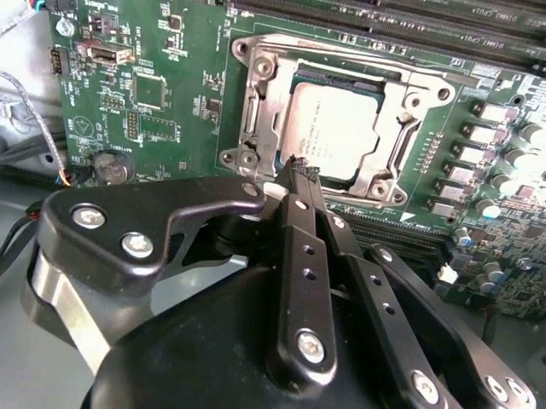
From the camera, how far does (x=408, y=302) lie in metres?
0.10

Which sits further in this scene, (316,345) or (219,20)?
(219,20)

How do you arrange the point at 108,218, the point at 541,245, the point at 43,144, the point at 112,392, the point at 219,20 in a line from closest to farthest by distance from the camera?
the point at 112,392 → the point at 108,218 → the point at 219,20 → the point at 541,245 → the point at 43,144

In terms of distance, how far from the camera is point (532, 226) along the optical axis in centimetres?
17.7

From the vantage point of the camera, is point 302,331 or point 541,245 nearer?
point 302,331

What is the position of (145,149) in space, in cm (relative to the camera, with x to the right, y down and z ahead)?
(-7.2, -3.0, 19.0)

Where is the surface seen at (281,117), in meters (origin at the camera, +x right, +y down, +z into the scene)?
(0.005, -0.041, 0.162)

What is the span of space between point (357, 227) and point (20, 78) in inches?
8.49

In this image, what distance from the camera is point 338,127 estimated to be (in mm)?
159

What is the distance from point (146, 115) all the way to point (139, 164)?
0.03 meters

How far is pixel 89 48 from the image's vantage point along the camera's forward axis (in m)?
0.15

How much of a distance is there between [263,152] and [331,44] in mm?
59

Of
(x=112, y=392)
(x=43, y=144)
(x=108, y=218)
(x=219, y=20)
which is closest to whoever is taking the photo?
(x=112, y=392)

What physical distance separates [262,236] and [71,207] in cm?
5.9

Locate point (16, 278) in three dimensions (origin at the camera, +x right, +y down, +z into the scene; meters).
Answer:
(-0.131, 0.039, 0.171)

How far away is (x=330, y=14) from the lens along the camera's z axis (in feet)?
0.46

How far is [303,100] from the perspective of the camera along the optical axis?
0.15 meters

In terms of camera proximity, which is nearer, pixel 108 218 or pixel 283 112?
pixel 108 218

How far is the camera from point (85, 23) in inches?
6.30

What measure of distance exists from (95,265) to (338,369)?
0.05 m

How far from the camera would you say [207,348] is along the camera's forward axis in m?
0.06

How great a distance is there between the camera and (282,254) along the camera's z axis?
0.09m

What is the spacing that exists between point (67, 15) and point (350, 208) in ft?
0.56
